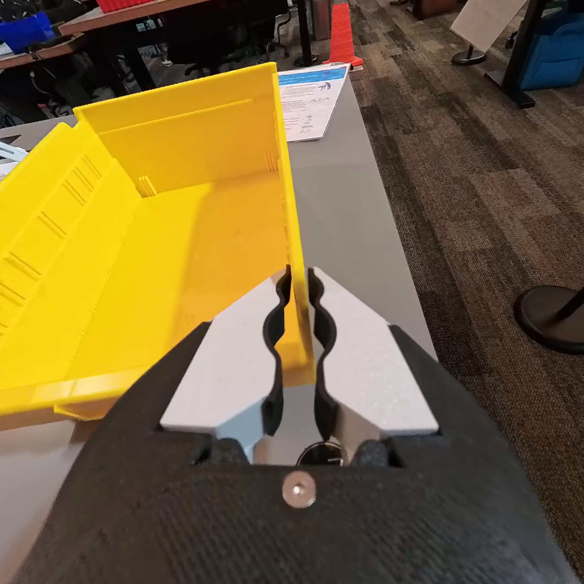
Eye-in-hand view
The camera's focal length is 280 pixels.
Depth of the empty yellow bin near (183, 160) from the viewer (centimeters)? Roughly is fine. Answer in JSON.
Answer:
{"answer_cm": 33}
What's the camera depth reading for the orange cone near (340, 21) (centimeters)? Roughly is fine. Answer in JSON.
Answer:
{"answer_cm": 241}
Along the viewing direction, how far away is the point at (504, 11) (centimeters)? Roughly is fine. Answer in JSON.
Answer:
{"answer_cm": 167}
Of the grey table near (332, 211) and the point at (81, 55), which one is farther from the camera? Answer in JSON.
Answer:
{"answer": "point at (81, 55)"}
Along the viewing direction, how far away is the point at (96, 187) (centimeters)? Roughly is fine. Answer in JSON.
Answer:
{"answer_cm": 29}
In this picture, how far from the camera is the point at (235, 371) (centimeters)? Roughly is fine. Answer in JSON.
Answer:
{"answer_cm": 8}
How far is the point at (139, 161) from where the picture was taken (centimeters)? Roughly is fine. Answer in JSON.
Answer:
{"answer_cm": 33}
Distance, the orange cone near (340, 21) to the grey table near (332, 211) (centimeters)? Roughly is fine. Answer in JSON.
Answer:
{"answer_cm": 309}
